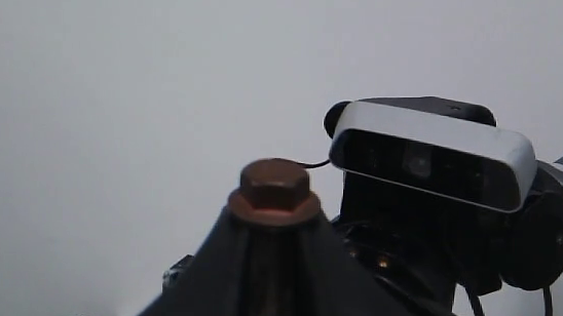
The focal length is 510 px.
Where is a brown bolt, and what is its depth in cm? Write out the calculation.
Location: (274, 197)
Edge pixels: (274, 159), (274, 226)
Size in pixels = 226 - 159 = 67 px
Real size ≈ 1.3 cm
Depth = focal length * real size / size in pixels = 510 * 1.3 / 67 = 9.9 cm
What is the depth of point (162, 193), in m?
0.782
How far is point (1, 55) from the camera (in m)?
0.745
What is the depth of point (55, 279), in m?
0.839
